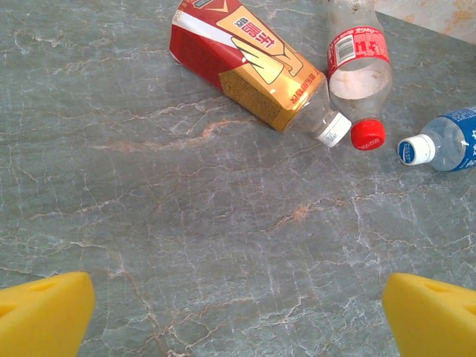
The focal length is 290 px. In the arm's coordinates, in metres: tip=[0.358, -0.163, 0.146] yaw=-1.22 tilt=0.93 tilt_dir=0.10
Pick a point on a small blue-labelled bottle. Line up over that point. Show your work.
Small blue-labelled bottle: at (445, 143)
Spot straight below the gripper: (182, 303)
Gap right in the picture ≈ 0.253 m
Gap up in the picture ≈ 0.152 m
Picture right, in the arm's axes = (cos(yaw), sin(yaw)) = (cos(-1.22), sin(-1.22)) = (0.344, -0.939)
Picture up, in the arm's axes = (-sin(yaw), cos(yaw)) = (0.939, 0.344)
Move = gap right · picture right + gap up · picture up = 0.253 · (0.344, -0.939) + 0.152 · (0.939, 0.344) = (0.230, -0.185) m
Target = tip + move = (0.358, -0.163) + (0.230, -0.185) = (0.588, -0.348) m
Length of the move = √(0.230² + (-0.185)²) = 0.295 m
Lined up already (within 0.02 m)? 0.295 ≥ 0.02, so no
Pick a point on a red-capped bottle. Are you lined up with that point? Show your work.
Red-capped bottle: at (361, 79)
Spot straight below the gripper: (182, 303)
Gap right in the picture ≈ 0.158 m
Gap up in the picture ≈ 0.207 m
Picture right, in the arm's axes = (cos(yaw), sin(yaw)) = (cos(-1.22), sin(-1.22)) = (0.344, -0.939)
Picture up, in the arm's axes = (-sin(yaw), cos(yaw)) = (0.939, 0.344)
Move = gap right · picture right + gap up · picture up = 0.158 · (0.344, -0.939) + 0.207 · (0.939, 0.344) = (0.249, -0.077) m
Target = tip + move = (0.358, -0.163) + (0.249, -0.077) = (0.607, -0.240) m
Length of the move = √(0.249² + (-0.077)²) = 0.261 m
Lined up (within 0.02 m)? 0.261 ≥ 0.02, so no
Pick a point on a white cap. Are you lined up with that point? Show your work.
White cap: at (415, 150)
Spot straight below the gripper: (182, 303)
Gap right in the picture ≈ 0.225 m
Gap up in the picture ≈ 0.146 m
Picture right, in the arm's axes = (cos(yaw), sin(yaw)) = (cos(-1.22), sin(-1.22)) = (0.344, -0.939)
Picture up, in the arm's axes = (-sin(yaw), cos(yaw)) = (0.939, 0.344)
Move = gap right · picture right + gap up · picture up = 0.225 · (0.344, -0.939) + 0.146 · (0.939, 0.344) = (0.214, -0.161) m
Target = tip + move = (0.358, -0.163) + (0.214, -0.161) = (0.572, -0.324) m
Length of the move = √(0.214² + (-0.161)²) = 0.268 m
Lined up (within 0.02 m)? 0.268 ≥ 0.02, so no
